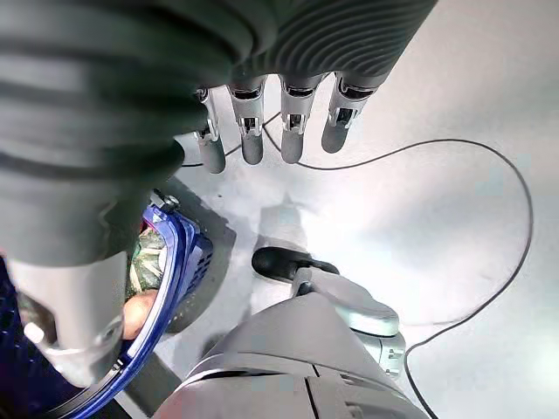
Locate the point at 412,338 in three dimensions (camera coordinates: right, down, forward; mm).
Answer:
(291, 231, 552)

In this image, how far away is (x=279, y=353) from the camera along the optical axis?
160 millimetres

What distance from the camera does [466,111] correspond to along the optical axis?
1.869ft

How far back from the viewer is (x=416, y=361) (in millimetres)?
548

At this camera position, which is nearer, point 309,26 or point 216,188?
point 309,26

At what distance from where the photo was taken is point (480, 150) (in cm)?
56.2

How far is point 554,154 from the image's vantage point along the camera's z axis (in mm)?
547

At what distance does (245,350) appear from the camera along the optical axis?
164 millimetres

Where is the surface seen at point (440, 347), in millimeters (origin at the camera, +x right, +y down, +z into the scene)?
(342, 247, 544)

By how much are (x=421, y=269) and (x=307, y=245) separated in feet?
0.763

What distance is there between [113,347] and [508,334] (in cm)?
70.3

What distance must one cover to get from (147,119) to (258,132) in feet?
0.379

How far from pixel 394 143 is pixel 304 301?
464 mm

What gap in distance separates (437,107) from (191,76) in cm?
67.6

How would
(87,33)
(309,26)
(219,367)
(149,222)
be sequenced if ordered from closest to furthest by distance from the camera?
(87,33) < (309,26) < (219,367) < (149,222)

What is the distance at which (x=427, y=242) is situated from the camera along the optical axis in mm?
562

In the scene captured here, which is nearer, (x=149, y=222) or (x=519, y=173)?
(x=149, y=222)

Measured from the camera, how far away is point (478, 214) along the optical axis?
55.4cm

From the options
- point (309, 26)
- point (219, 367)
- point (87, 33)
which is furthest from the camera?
point (219, 367)

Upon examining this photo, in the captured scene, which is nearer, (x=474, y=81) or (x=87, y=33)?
(x=87, y=33)

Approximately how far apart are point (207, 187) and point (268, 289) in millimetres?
265

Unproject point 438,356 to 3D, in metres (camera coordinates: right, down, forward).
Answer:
(0.339, 0.264, 0.543)

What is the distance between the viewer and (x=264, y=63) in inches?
3.06
